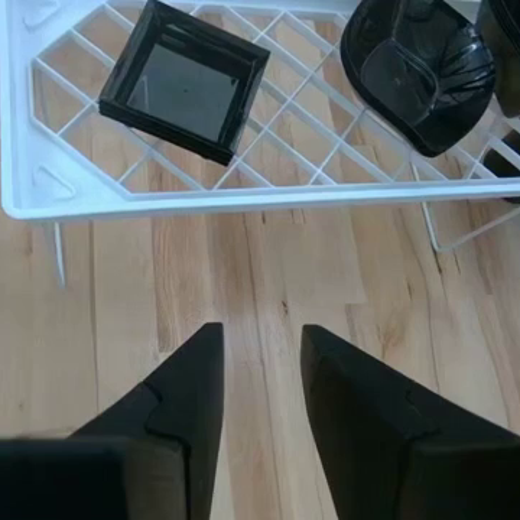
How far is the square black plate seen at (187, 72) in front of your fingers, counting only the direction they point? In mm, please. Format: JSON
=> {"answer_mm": 138}
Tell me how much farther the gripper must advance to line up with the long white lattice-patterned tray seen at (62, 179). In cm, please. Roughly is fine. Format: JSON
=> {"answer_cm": 11}
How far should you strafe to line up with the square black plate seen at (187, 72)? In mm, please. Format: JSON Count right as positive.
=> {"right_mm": -28}
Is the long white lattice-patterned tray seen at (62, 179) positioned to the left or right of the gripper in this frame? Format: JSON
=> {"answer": "left"}
